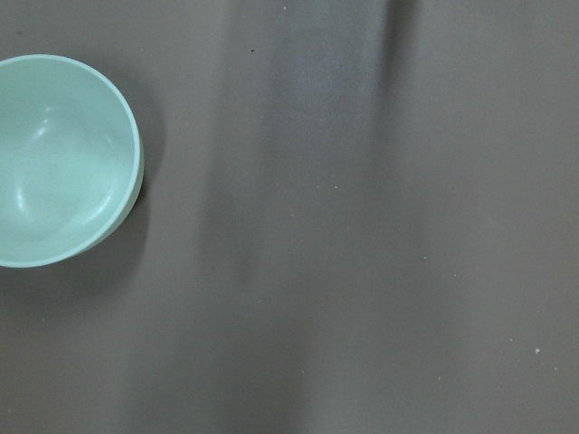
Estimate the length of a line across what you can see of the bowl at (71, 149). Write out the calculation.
Physical size: about 12.6 cm
Edges: (71, 59), (71, 256)
Apparent size = 256 - 59 = 197 px
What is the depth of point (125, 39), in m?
0.328
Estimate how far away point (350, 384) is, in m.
0.293
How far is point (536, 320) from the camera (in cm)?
29.8
